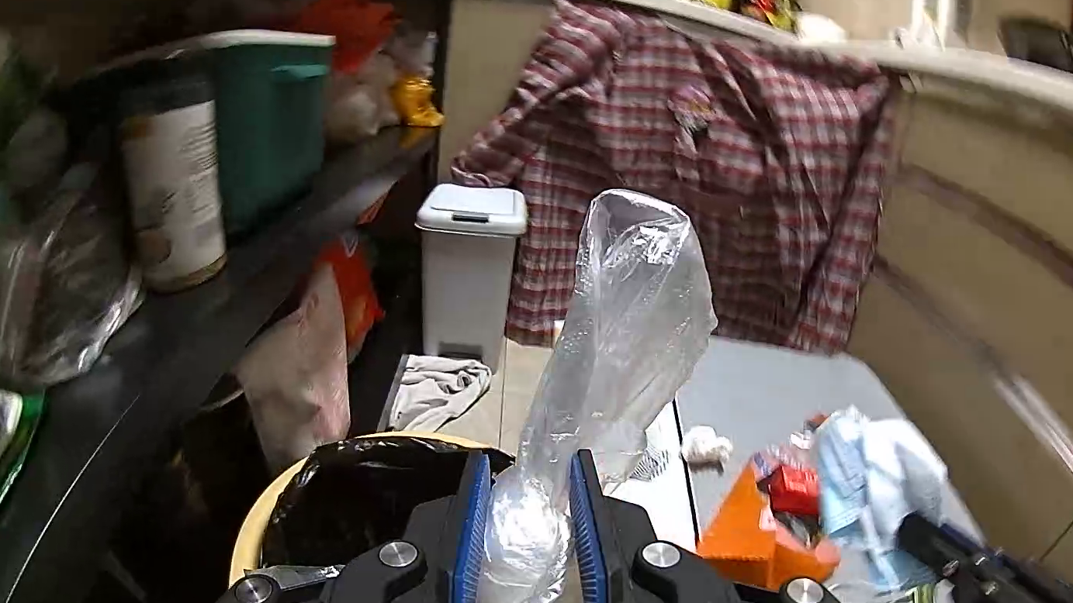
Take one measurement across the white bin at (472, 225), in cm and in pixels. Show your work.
True size ~ 16.8 cm
Edges: (423, 265), (510, 281)
Size in the image = sqrt((510 - 423)**2 + (281 - 265)**2) = 88 px
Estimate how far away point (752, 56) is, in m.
0.751
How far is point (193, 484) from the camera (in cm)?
39.5
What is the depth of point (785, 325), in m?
0.910
